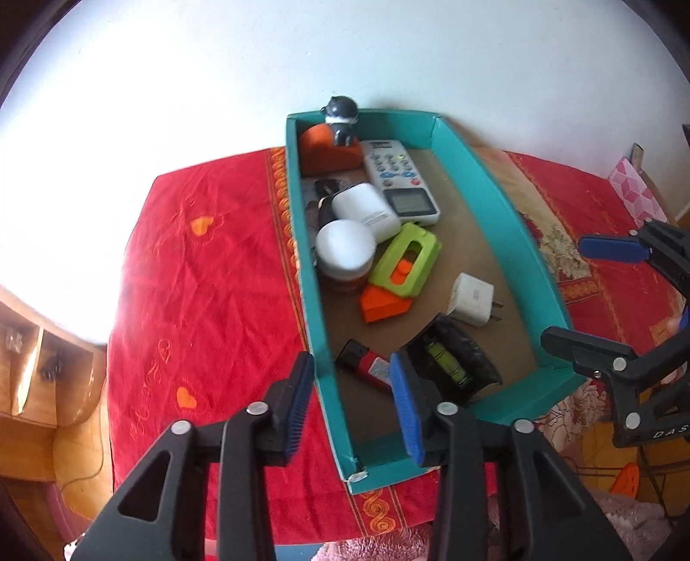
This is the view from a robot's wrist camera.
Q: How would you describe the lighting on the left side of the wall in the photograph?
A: Very bright and overexposed
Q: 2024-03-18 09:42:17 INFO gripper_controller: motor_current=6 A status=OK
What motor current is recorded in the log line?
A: The recorded motor current is 6 A.
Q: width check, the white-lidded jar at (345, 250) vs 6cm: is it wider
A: No.
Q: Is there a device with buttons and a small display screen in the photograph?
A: Yes, there is a device with buttons and a small display screen.
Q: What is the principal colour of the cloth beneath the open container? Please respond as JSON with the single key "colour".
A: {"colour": "red"}
